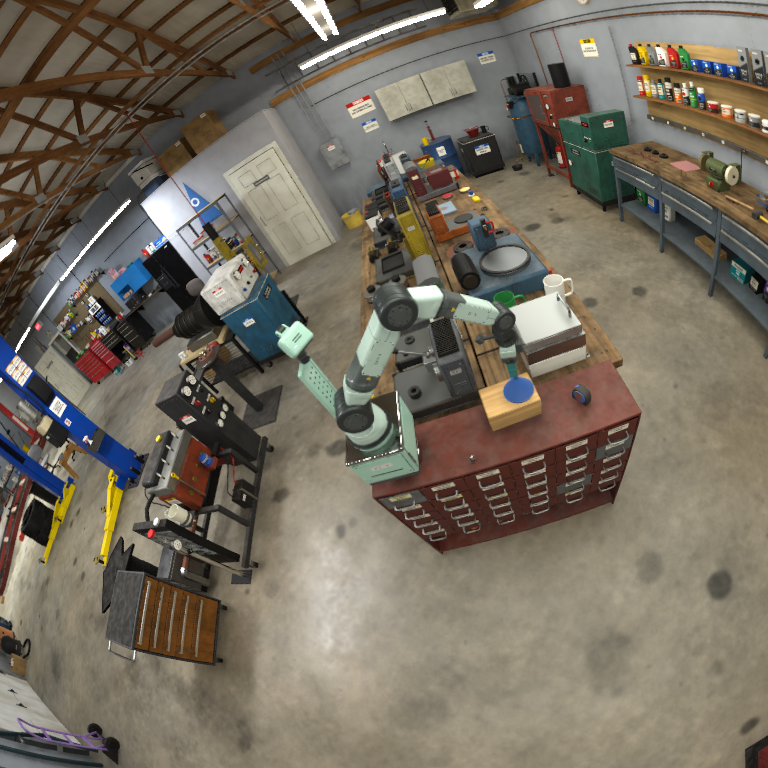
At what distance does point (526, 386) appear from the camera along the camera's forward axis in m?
1.18

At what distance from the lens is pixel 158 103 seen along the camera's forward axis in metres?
3.79

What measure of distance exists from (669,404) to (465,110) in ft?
19.43

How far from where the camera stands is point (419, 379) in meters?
1.58

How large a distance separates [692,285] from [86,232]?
10.65 meters

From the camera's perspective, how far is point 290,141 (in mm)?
5004

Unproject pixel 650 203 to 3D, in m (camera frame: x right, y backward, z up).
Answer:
(2.758, -2.632, 1.868)

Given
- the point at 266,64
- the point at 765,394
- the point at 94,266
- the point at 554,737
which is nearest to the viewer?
the point at 554,737

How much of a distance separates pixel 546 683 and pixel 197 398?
2927 millimetres

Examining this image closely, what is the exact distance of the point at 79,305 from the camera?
709.9cm

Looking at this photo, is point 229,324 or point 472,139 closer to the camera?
point 229,324

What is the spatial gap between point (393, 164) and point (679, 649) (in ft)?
14.06

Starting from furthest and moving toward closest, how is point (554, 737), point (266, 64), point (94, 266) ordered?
point (94, 266) → point (266, 64) → point (554, 737)

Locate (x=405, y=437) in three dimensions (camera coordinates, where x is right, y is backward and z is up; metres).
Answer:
(0.071, -1.171, -0.177)

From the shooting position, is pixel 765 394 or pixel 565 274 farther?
pixel 565 274

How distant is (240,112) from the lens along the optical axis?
15.459 ft

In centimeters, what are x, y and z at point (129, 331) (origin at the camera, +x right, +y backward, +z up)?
(-638.1, -730.5, 131.6)

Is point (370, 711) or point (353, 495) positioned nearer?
point (370, 711)

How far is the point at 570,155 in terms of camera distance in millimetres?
3400

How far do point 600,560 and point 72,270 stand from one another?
1105.8cm

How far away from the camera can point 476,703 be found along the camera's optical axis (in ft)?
4.16

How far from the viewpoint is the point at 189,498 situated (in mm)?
2231

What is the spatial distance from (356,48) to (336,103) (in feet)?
3.63
